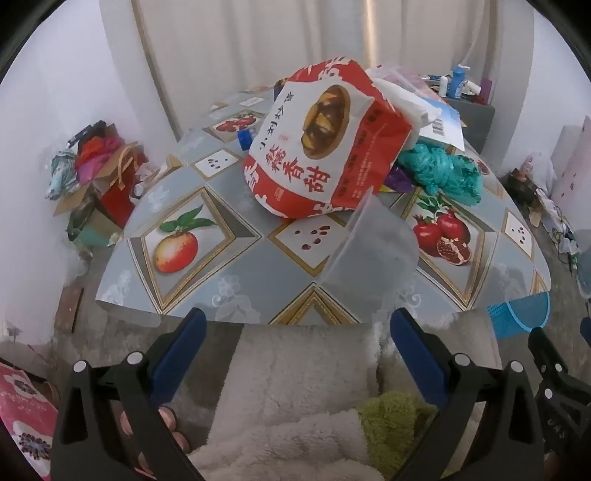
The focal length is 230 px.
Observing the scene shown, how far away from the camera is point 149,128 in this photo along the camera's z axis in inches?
36.73

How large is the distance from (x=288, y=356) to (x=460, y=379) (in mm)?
160

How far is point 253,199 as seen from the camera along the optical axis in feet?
0.885

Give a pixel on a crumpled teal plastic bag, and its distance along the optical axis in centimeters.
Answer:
[447,170], 22.3 centimeters

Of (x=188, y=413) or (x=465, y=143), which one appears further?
(x=188, y=413)

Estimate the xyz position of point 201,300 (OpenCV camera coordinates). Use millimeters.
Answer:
(-89, 48, 199)

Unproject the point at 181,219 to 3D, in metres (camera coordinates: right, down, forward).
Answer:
(-0.142, -0.037, 0.259)

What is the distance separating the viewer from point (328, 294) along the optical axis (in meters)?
0.194

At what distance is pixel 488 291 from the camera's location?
170 mm

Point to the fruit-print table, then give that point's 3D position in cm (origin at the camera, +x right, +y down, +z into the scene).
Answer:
(207, 274), at (-8.8, 2.4, 21.5)

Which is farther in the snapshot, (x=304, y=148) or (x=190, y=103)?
(x=190, y=103)

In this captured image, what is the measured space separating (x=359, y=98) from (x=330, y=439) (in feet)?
0.901

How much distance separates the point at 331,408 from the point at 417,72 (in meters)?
1.476

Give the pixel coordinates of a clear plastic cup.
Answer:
[373, 244]

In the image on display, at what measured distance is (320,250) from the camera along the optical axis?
0.220 m

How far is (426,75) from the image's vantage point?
77.8cm

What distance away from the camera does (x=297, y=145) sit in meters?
0.196

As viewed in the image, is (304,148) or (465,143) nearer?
(304,148)

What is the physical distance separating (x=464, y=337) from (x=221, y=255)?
265 mm

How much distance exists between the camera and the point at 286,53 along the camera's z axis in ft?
2.848
